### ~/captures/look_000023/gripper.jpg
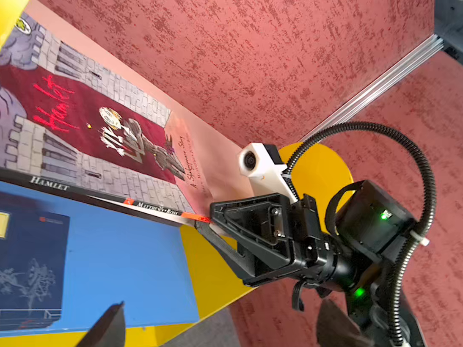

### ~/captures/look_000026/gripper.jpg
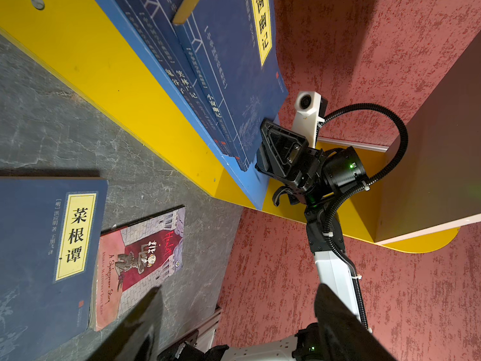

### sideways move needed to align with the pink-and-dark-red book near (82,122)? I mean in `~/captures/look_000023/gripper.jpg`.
left by 0.103m

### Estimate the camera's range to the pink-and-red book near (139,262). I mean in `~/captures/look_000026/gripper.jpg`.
0.368m

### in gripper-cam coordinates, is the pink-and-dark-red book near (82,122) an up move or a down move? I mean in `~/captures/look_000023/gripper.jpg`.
up

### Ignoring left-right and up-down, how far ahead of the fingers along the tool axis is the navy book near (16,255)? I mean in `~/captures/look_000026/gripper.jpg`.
0.090m

